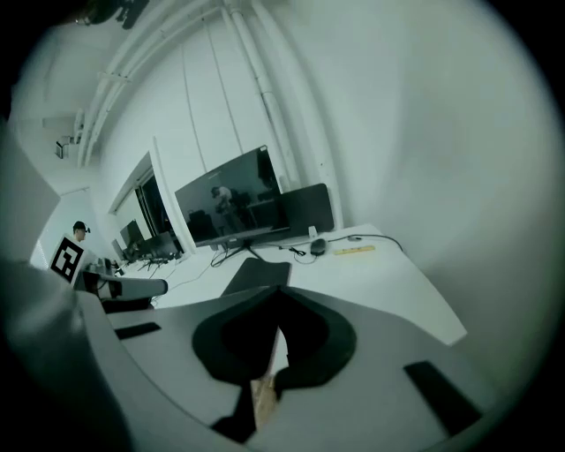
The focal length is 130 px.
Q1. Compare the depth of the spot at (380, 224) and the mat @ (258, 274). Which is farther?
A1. the spot at (380, 224)

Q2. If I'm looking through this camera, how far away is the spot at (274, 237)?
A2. roughly 73.8 centimetres

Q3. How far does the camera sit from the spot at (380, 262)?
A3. roughly 36.4 centimetres

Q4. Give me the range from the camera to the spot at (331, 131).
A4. roughly 59.1 centimetres

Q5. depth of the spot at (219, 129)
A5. roughly 71.1 centimetres

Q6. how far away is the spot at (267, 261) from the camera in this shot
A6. roughly 55.6 centimetres

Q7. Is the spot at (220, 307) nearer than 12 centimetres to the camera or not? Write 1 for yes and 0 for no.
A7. 1

